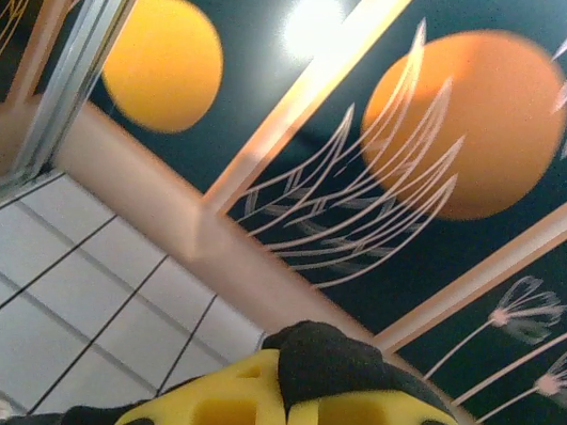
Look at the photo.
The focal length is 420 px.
Between pixel <443, 412> and pixel <272, 269>, the one that lies farther from the camera is pixel <272, 269>.
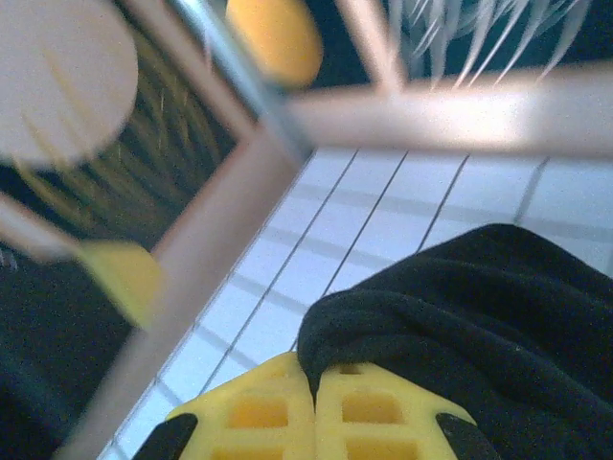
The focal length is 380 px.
Between pixel <90, 361> and pixel <425, 20>, the one that lies farther from the camera is pixel <425, 20>.
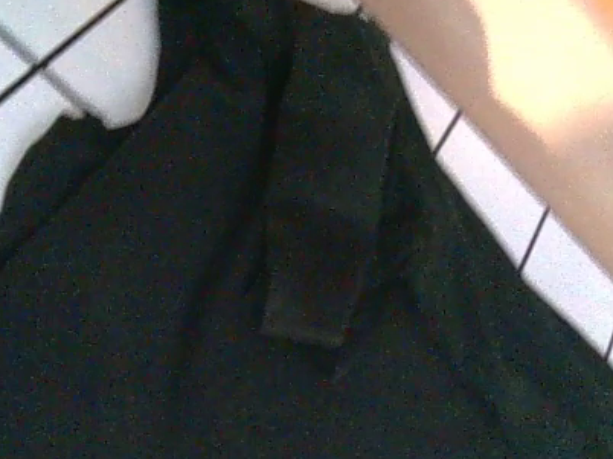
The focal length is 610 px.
Between pixel <226, 12> and pixel <563, 116>, the one that lies farther from the camera is pixel <563, 116>.
